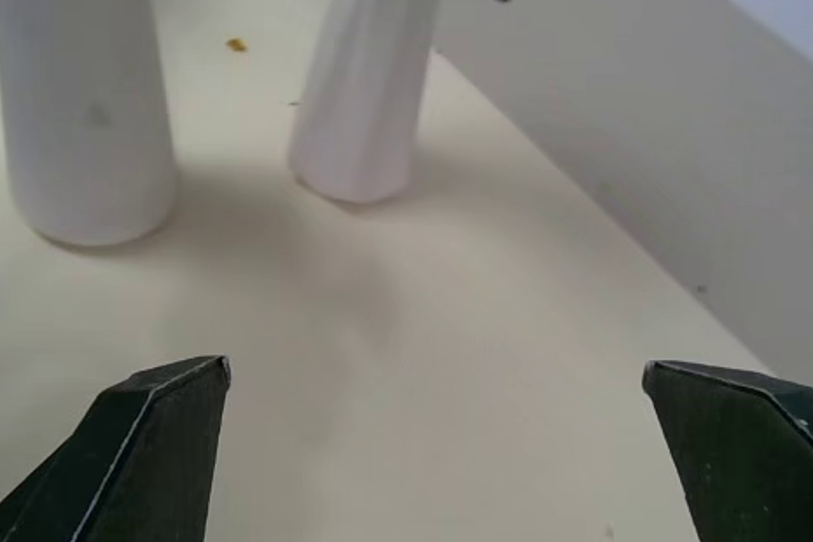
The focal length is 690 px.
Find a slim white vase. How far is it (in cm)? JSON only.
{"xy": [366, 60], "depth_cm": 35.6}
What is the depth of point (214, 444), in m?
0.099
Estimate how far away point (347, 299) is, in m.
0.383
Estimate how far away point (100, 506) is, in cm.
6.1
